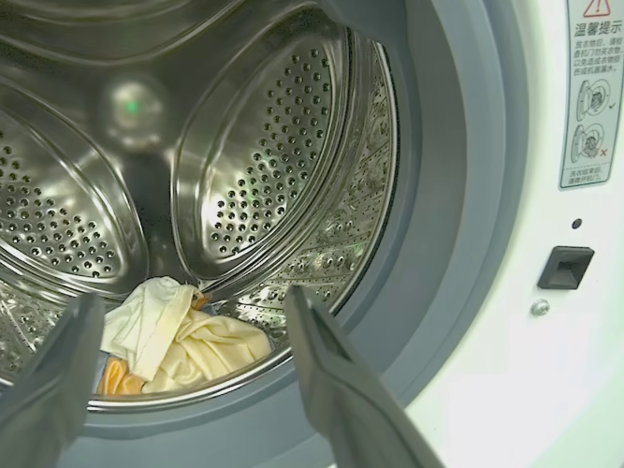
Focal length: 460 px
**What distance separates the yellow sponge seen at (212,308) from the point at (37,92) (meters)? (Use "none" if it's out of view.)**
none

**Point to the warning sticker, then give the depth in meters. (Use "none" if it's out of view.)**
(595,81), 0.201 m

